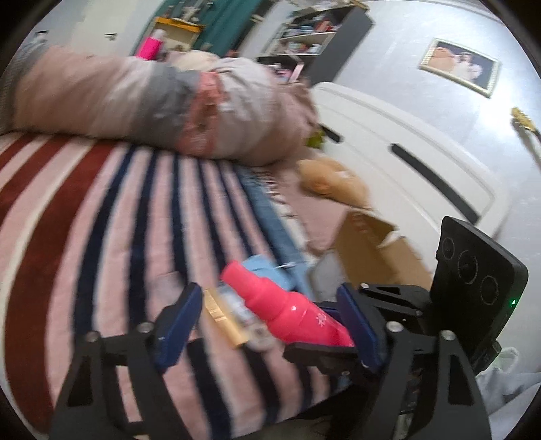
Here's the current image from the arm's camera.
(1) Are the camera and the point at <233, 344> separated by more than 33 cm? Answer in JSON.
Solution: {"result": false}
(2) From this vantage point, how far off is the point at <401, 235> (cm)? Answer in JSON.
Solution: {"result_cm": 72.0}
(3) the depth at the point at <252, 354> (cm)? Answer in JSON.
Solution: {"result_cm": 23.4}
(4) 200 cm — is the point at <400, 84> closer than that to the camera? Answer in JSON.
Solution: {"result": true}
